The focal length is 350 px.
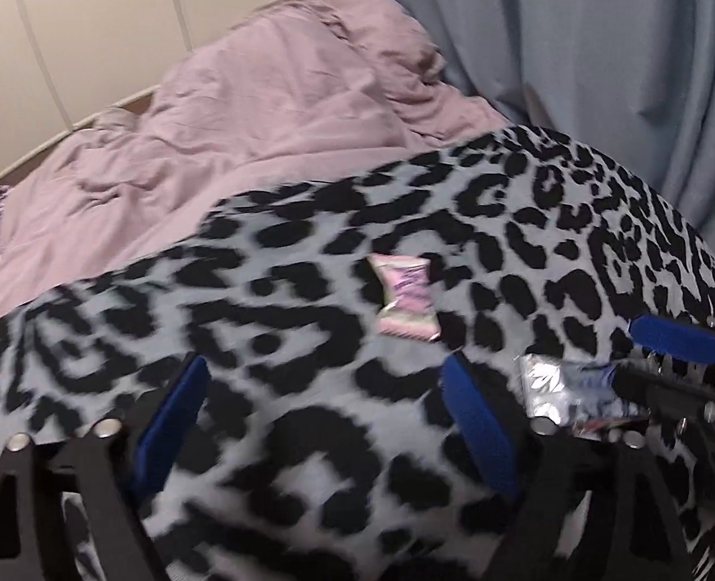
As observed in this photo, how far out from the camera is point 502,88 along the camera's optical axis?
1.798ft

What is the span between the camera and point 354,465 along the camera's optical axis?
0.133 m

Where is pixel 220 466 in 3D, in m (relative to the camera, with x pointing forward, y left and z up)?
(0.130, 0.057, -0.078)

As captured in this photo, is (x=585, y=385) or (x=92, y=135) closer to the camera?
(x=585, y=385)

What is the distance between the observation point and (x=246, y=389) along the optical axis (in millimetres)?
152

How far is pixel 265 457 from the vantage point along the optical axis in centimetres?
13.4

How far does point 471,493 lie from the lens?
0.124m

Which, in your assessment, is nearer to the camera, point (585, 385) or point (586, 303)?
point (585, 385)

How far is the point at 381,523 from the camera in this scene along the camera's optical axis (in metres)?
0.118

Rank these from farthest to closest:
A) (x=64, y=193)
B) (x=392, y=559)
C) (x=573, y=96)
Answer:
(x=64, y=193) > (x=573, y=96) > (x=392, y=559)

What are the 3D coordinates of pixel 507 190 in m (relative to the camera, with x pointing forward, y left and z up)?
(0.227, -0.109, 0.069)

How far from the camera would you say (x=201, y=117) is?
0.555 metres

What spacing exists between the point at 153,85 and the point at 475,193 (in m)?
1.066

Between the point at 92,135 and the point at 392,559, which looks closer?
the point at 392,559

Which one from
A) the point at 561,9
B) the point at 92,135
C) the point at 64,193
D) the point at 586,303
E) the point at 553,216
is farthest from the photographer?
the point at 92,135

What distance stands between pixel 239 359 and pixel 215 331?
0.021 metres

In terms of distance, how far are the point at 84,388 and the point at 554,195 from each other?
334mm

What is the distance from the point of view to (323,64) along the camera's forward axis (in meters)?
0.534

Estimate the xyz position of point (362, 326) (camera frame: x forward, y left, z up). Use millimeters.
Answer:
(171, -3, -17)

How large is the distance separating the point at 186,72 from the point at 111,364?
28.93 inches

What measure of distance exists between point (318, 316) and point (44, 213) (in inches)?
26.15

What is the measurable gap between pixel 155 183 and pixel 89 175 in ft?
0.624

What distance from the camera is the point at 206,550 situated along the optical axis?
107 millimetres
